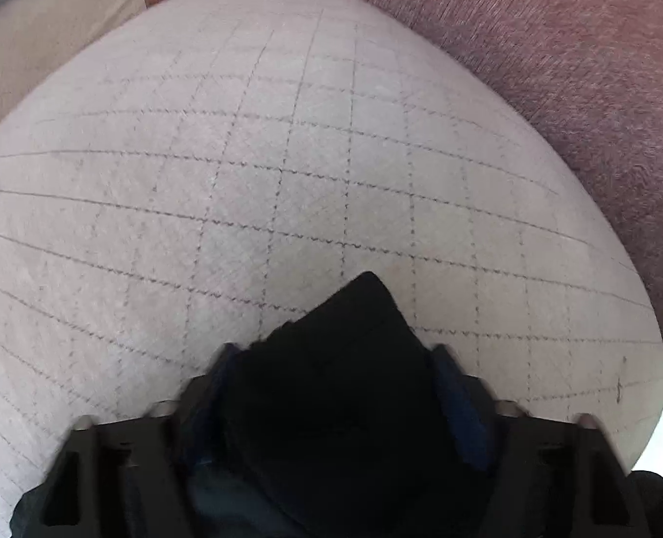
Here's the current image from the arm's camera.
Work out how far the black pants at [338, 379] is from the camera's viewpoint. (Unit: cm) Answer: 11.0 cm from the camera.
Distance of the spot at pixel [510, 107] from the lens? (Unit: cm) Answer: 21.4 cm, roughly.
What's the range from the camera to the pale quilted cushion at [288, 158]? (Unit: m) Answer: Its depth is about 0.157 m.
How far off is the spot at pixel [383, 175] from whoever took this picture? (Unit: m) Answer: It's 0.163 m away.
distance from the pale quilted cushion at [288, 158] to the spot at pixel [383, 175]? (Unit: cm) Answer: It's about 5.4 cm.
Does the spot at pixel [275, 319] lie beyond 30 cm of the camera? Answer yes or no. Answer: No
